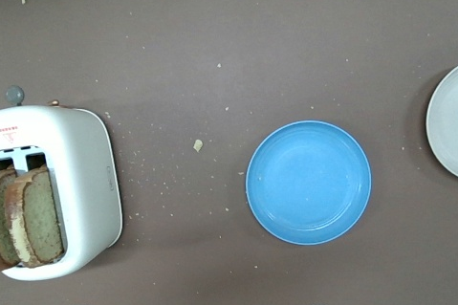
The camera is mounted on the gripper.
If the toaster were shoved to the right across the picture, would it head toward the edge or the middle?
Answer:
the middle
To spot the toaster near the end of an edge-to-edge sweep of the photo, should the sweep begin at the right or left edge?
Answer:
right
